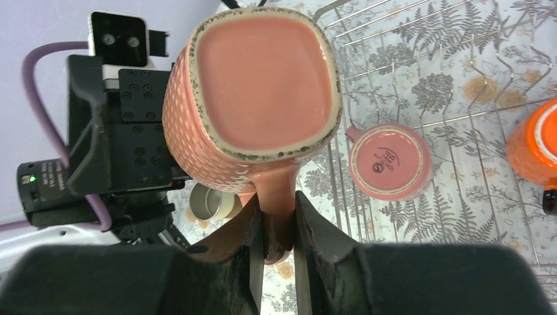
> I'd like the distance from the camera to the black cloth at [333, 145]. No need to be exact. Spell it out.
not found
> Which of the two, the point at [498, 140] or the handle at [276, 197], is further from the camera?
the point at [498, 140]
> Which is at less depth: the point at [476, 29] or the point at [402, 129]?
the point at [402, 129]
